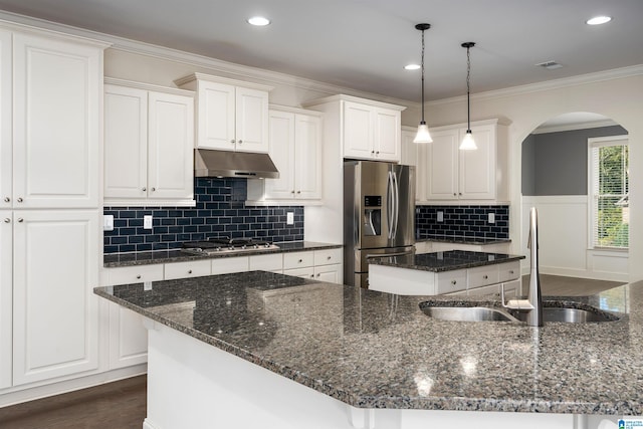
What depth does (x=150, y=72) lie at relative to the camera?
4.30m

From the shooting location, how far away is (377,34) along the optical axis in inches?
157

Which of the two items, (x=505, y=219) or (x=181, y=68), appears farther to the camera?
(x=505, y=219)

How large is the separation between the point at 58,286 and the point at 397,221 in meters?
3.23

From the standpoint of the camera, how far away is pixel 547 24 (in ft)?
12.1

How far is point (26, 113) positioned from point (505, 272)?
368cm

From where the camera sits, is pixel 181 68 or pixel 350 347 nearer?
pixel 350 347

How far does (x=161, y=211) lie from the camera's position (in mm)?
4367

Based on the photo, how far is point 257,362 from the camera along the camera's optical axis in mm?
1382

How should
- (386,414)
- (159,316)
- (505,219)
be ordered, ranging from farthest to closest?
(505,219) → (159,316) → (386,414)

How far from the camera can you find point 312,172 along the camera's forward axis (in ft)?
17.0

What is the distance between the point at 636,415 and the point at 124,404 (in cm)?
304

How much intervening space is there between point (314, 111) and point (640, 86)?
3.22 metres

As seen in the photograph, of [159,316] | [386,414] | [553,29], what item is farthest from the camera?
[553,29]

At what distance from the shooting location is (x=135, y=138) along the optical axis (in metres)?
3.88

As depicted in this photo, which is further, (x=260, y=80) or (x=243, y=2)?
(x=260, y=80)

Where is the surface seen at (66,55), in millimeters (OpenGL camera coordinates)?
(-1711, 1066, -3344)

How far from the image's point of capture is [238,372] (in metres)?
1.89

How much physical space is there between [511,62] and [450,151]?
59.5 inches

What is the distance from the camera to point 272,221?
206 inches

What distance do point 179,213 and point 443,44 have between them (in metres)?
2.73

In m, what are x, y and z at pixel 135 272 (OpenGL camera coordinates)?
(-1.36, -0.42, -3.63)

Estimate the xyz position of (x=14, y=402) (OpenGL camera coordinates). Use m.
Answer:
(-2.00, -1.22, -3.24)
